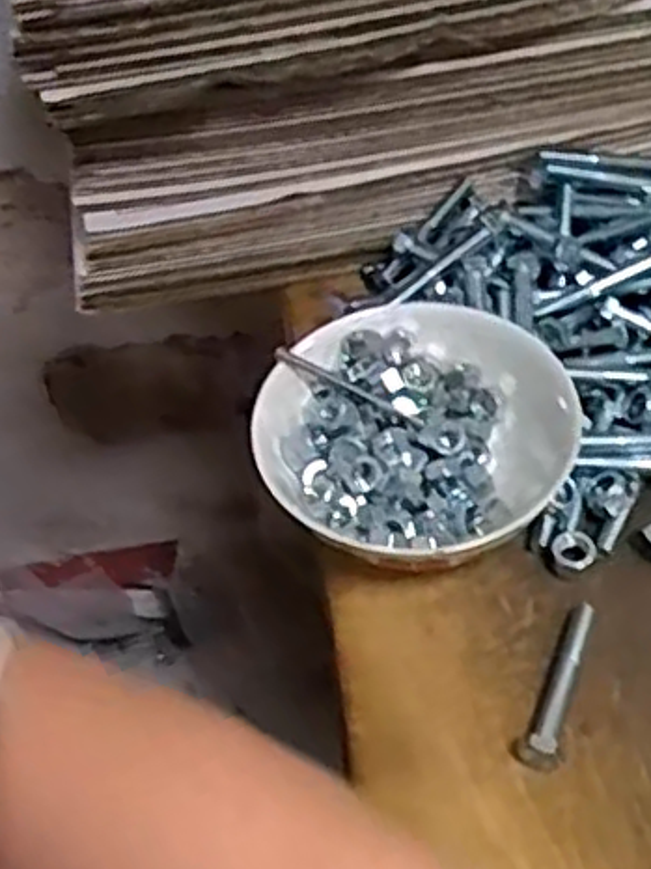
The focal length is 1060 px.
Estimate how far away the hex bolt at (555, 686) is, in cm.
40.8
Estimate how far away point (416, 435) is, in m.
0.428
